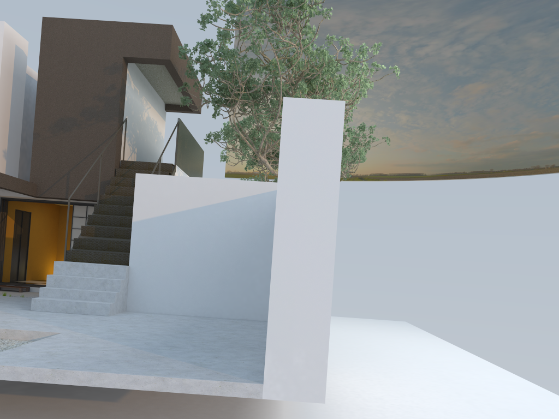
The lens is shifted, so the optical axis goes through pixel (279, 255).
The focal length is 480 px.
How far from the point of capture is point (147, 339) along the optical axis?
5.37 m

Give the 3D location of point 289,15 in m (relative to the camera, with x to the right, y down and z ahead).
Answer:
(0.15, -3.69, 7.42)

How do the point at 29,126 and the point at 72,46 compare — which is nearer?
the point at 72,46

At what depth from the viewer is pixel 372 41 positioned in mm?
20939

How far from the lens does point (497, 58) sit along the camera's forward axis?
18.4m

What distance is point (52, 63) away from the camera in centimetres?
1004

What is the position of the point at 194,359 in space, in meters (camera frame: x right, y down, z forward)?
(-0.79, 0.97, 4.47)

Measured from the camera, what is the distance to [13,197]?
34.4ft

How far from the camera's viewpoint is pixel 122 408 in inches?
206

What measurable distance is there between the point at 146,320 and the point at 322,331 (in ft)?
12.7

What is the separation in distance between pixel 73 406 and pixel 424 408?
4.16 metres

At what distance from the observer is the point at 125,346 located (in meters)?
4.84

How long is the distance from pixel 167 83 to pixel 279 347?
992cm

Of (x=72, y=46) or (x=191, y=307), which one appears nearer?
(x=191, y=307)

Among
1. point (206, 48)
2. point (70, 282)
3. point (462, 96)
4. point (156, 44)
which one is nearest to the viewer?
point (70, 282)

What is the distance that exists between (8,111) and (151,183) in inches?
210

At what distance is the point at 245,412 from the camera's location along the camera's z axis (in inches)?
214

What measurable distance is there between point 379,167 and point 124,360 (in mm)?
17919

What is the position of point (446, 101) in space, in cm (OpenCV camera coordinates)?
(673, -621, 1945)

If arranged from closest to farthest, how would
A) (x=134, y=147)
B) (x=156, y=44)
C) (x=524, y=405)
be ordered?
1. (x=524, y=405)
2. (x=156, y=44)
3. (x=134, y=147)

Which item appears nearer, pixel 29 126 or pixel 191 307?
pixel 191 307

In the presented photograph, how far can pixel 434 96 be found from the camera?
64.6 ft

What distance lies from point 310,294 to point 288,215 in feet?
2.11
